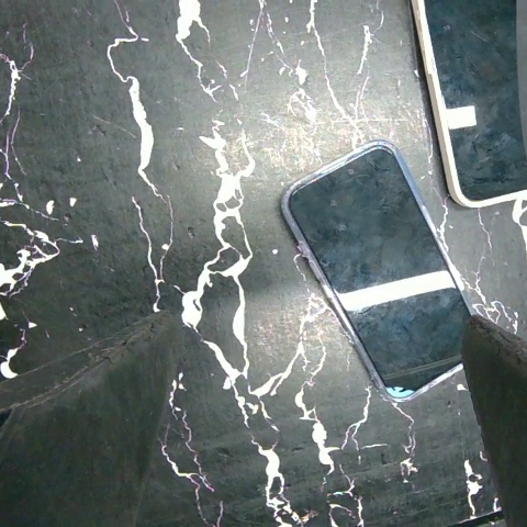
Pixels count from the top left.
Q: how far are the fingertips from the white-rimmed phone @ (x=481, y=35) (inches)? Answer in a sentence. Measured at the fingertips, my distance to the white-rimmed phone @ (x=481, y=35) is 8.6 in.
